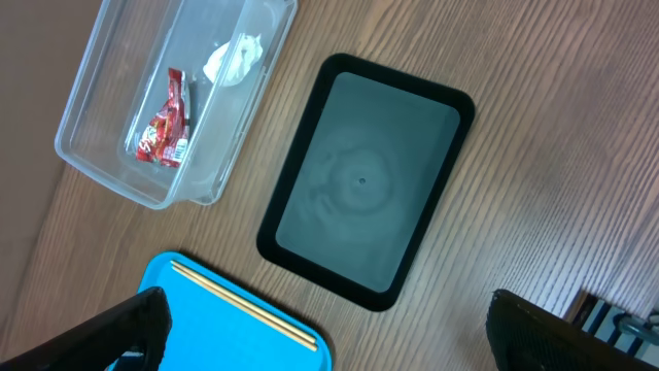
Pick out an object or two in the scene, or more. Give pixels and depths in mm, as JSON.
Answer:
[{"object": "black bin", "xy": [366, 179], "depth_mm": 429}]

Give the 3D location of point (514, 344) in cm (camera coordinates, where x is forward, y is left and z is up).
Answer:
(8.2, -4.6, -4.0)

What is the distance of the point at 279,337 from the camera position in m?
0.457

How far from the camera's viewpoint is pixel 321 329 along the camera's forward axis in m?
0.446

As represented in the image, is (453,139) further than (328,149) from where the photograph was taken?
No

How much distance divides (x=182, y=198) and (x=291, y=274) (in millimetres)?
173

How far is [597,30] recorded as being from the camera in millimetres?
369

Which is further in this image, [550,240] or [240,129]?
[240,129]

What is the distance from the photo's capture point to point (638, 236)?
362 millimetres

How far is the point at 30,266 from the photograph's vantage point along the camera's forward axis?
1.853ft

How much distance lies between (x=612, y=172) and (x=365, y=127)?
28.1 centimetres

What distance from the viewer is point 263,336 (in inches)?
18.22

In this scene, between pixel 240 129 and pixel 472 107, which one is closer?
pixel 472 107

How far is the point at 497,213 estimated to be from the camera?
0.394m

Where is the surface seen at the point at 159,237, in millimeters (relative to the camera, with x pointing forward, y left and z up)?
(504, 254, -81)

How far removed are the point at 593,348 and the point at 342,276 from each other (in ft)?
1.271

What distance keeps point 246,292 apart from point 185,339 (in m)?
0.132

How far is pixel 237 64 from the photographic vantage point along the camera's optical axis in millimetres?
414
